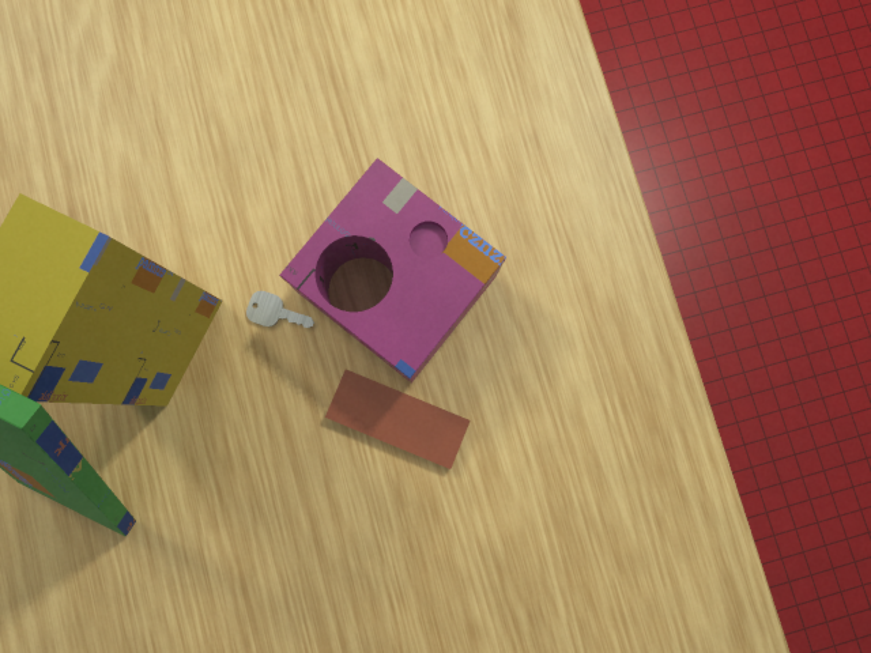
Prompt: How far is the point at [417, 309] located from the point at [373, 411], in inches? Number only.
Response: 3.3

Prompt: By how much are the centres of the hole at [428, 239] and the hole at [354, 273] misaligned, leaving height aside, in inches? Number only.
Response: 1.9

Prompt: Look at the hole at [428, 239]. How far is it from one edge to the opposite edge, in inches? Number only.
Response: 0.9

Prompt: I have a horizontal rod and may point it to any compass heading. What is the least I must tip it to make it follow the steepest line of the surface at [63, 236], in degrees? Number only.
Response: 0

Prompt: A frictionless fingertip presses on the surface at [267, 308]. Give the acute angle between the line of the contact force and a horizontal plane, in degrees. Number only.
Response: 90

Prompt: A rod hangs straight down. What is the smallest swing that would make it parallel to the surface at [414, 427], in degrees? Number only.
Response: 90

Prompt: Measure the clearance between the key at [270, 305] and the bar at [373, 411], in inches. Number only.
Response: 1.5

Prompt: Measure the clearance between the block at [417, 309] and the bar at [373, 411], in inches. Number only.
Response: 0.3

